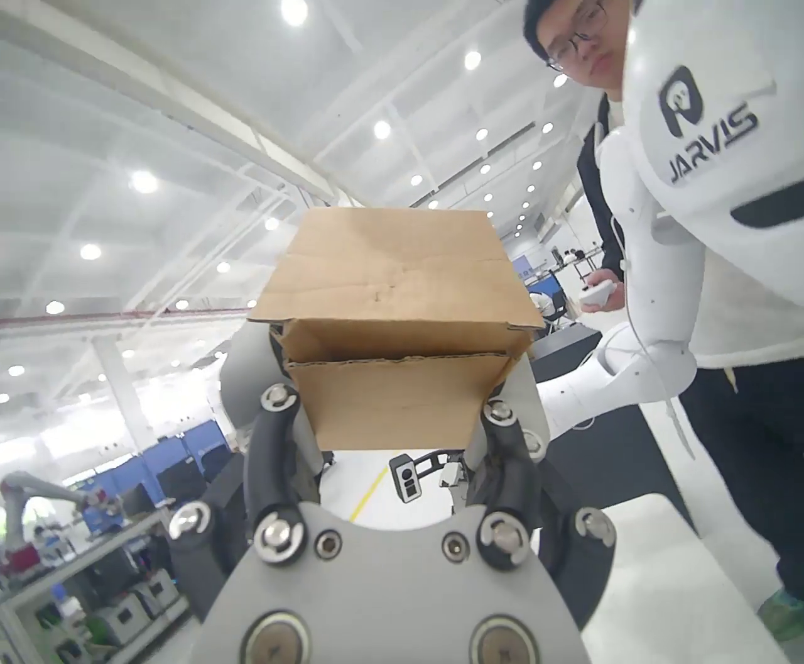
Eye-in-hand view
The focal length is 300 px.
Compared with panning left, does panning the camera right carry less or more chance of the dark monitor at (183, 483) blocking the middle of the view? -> Less
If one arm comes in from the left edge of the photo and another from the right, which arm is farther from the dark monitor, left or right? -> Right
